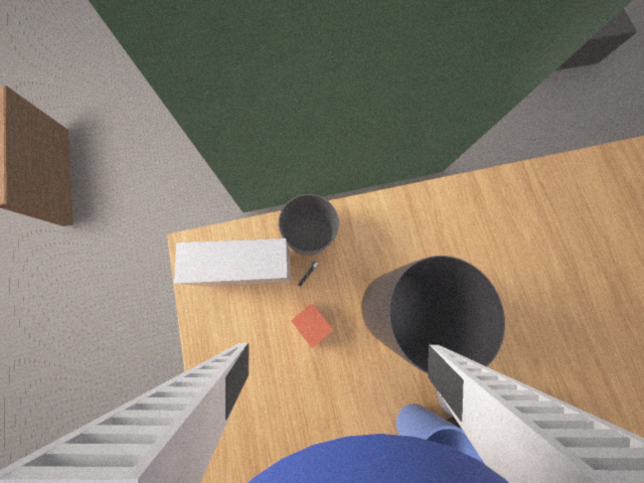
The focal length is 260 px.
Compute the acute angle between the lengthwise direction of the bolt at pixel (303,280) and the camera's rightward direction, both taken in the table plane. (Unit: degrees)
52
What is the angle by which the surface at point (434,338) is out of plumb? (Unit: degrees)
3
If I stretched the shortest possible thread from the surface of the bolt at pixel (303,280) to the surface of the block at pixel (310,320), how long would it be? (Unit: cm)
3.0
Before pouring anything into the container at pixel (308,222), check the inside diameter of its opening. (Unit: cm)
8.5
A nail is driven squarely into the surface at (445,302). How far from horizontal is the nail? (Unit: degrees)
3
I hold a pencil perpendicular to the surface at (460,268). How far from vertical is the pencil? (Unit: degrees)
89
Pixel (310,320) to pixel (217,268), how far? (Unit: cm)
15.1
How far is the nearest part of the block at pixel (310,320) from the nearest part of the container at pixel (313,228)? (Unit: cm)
7.3
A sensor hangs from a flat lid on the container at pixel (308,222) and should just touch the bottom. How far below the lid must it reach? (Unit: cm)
5.0
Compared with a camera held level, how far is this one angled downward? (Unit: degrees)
77
